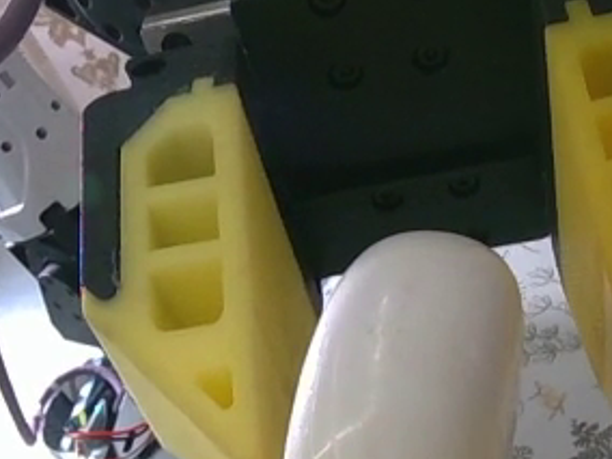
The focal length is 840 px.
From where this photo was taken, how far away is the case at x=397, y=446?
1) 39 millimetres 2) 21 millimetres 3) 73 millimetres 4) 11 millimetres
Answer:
3
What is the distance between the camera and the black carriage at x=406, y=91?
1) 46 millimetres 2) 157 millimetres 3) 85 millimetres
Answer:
2
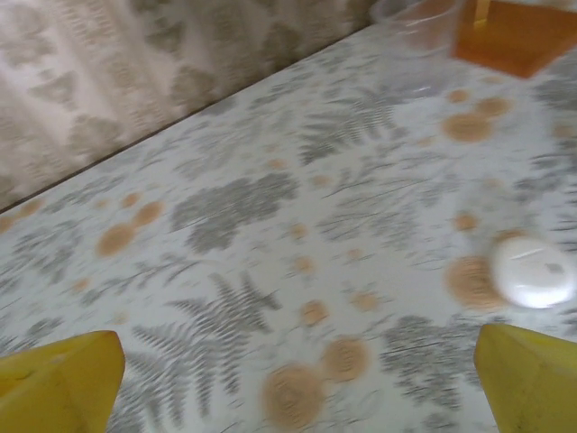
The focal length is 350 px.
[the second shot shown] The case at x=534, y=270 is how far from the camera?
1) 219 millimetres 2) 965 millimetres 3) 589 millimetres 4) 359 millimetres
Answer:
1
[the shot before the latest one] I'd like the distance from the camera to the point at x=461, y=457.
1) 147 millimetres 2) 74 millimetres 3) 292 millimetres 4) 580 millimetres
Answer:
2
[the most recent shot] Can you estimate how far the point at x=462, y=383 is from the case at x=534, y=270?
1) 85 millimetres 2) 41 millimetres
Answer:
1
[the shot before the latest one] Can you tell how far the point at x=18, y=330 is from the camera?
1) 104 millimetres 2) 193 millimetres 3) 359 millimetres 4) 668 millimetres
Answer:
4
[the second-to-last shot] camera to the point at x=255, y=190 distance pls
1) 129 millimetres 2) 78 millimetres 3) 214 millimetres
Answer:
1
